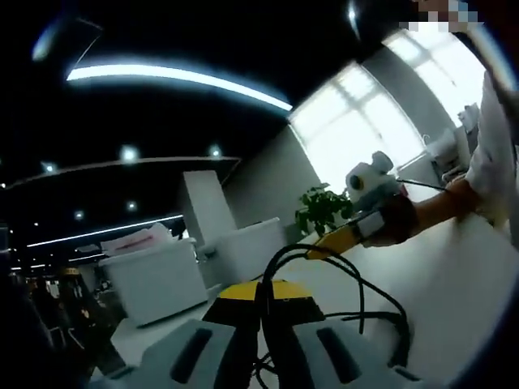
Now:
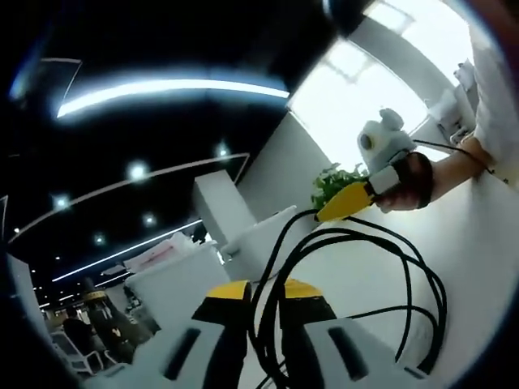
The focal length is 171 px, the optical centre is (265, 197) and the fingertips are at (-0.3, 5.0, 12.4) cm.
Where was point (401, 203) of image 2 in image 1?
[382, 241]
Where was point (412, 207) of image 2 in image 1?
[391, 243]
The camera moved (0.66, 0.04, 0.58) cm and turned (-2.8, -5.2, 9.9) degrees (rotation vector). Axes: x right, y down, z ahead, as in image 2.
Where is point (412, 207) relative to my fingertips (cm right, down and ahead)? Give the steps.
Match in image 1: (391, 243)
Lens distortion: too large to triangulate
Depth by eye ≈ 16.0 cm
Right of the camera ≈ 19.0 cm
Down from the camera ≈ 1.2 cm
Offset = (right, down, depth) - fingertips = (19.0, 1.2, 16.0) - (-0.3, 5.0, 12.4) = (19.3, -3.8, 3.6) cm
Between the fingers? no
